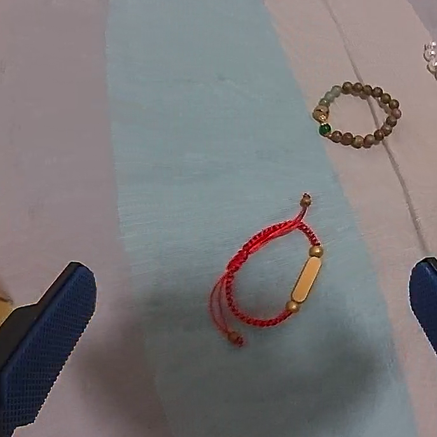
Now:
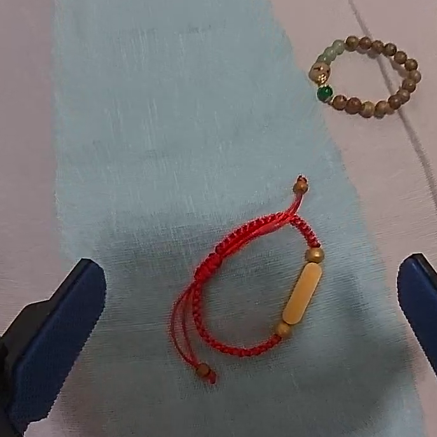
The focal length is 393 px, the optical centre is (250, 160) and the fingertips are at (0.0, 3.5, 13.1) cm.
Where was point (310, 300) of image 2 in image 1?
[312, 284]
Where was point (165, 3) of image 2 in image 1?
[199, 55]
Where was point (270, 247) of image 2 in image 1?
[283, 245]
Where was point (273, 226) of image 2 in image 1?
[285, 230]
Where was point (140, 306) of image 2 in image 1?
[186, 289]
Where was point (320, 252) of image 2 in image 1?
[320, 249]
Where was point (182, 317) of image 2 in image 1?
[218, 297]
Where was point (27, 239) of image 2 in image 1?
[95, 242]
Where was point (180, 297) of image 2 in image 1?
[217, 282]
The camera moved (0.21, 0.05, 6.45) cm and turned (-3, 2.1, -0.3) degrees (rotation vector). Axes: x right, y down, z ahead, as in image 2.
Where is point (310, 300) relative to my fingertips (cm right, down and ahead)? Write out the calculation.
Same point in image 1: (312, 284)
Lens distortion: small
Without the rotation = (312, 284) rotated by (3, -2.1, 0.3) degrees = (296, 261)
Shift in y = 261 − 300 = -39 px
Pixels from centre = 261 − 160 = 101 px
Depth = (focal length × move down − pixels from centre × move ahead) ÷ shift = (393 × 0.05 − 101 × 6.45) ÷ (-39) = (19.65 − 651.45) ÷ (-39) = -631.8 ÷ (-39) = 16.2 cm
Right of the camera ≈ 2.6 cm
Down from the camera ≈ 6.1 cm
From the fingertips = (right, down, depth) − fingertips = (2.6, 6.1, 16.2) − (0.0, 3.5, 13.1) = (2.6, 2.6, 3.1) cm
Between the fingers? no
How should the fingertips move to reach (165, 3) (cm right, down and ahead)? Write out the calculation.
Same point in image 1: (199, 55)
Lens distortion: too large to triangulate
Depth by eye ≈ 23.6 cm
Right of the camera ≈ -5.5 cm
Down from the camera ≈ -10.2 cm
From the fingertips = (right, down, depth) − fingertips = (-5.5, -10.2, 23.6) − (0.0, 3.5, 13.1) = (-5.5, -13.7, 10.5) cm
Between the fingers? no
